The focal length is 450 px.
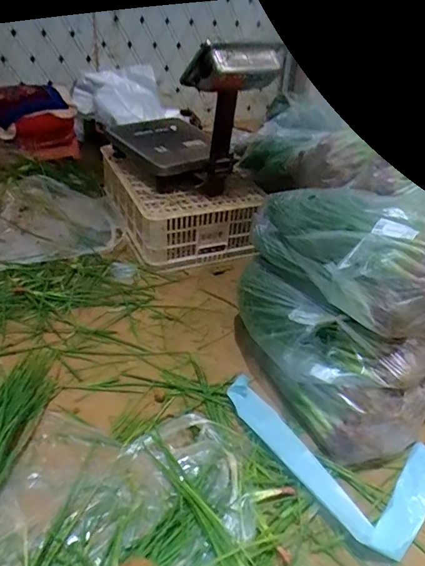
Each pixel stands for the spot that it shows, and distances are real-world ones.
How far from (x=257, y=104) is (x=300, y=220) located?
1531 millimetres

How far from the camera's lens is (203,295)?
1.32m

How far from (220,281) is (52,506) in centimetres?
76.0

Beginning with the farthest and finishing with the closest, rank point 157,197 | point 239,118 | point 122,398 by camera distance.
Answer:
point 239,118 > point 157,197 > point 122,398

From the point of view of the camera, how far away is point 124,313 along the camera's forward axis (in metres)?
1.12

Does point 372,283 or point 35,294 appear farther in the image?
point 35,294

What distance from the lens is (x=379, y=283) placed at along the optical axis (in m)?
0.72

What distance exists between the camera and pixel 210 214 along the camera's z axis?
1.25 m

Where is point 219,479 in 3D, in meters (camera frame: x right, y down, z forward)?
(0.011, 0.331, 0.760)

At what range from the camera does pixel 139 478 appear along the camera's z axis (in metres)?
0.77

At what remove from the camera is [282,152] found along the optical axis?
134.3cm

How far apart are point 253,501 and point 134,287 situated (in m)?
0.66

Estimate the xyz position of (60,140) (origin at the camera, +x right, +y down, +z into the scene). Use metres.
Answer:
(-0.560, -0.528, 1.667)

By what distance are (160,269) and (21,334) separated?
406 millimetres

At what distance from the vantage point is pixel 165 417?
0.88 meters

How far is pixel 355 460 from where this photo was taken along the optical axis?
817mm

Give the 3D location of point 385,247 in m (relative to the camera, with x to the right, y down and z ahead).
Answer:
(0.280, -0.057, 0.730)

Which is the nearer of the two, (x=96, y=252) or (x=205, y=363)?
(x=205, y=363)

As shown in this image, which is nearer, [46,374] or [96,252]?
[46,374]

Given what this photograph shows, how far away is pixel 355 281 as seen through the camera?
73.7 cm

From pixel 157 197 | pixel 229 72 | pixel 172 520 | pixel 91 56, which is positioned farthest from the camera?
pixel 91 56

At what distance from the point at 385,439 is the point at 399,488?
8.7cm

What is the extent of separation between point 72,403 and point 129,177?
698 mm
